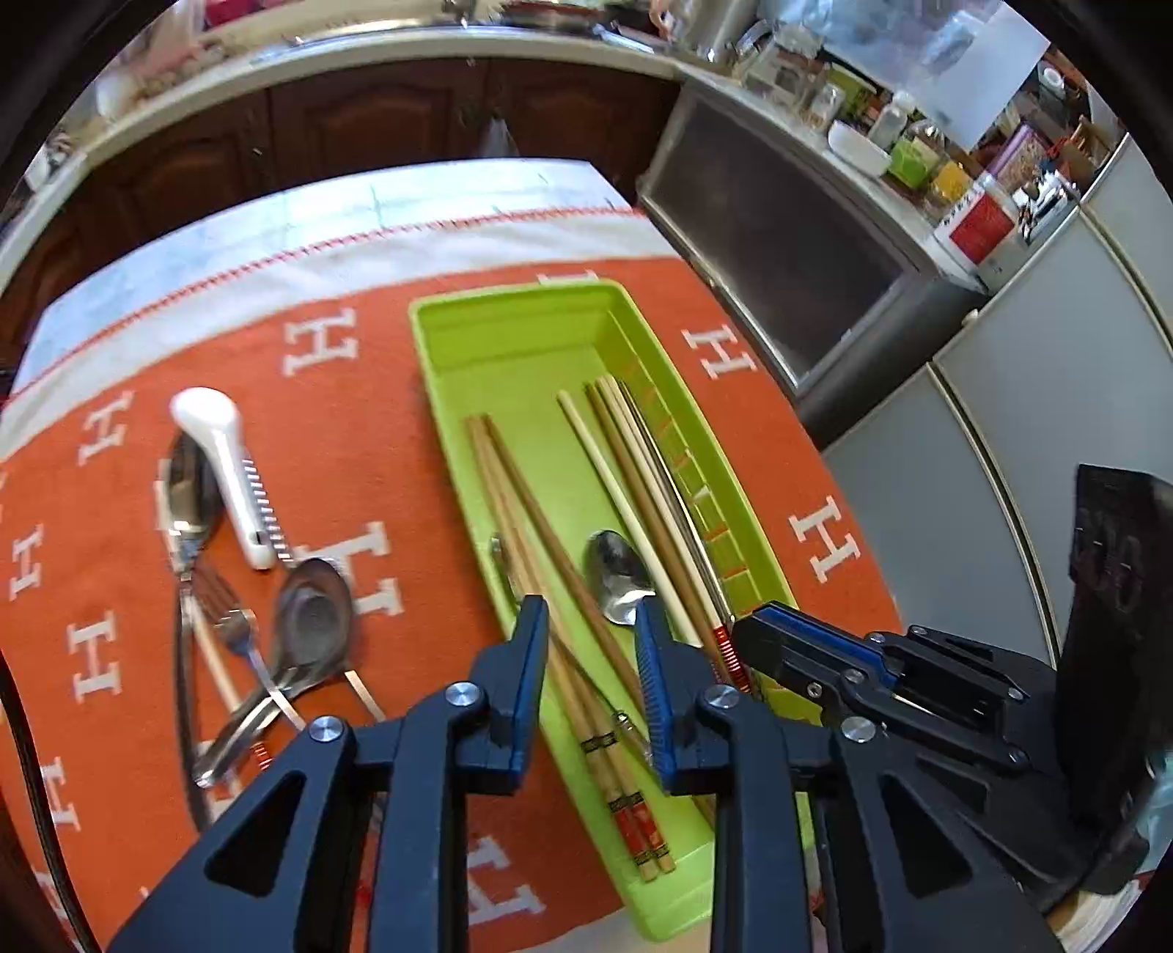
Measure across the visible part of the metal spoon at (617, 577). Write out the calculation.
Real span ≈ 2.6 cm
Edge pixels: (591, 591), (643, 564)
Apparent span = √((643 − 591)² + (591 − 564)²) = 59 px
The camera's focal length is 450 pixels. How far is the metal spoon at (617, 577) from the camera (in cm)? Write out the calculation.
Distance = focal length × real span / apparent span = 450 × 2.6 / 59 = 19.8 cm
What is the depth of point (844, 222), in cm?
46.4
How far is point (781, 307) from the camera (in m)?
0.63
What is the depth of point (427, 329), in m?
0.21
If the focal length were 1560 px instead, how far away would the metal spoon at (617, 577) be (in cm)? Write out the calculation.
Distance = focal length × real span / apparent span = 1560 × 2.6 / 59 = 68.7 cm
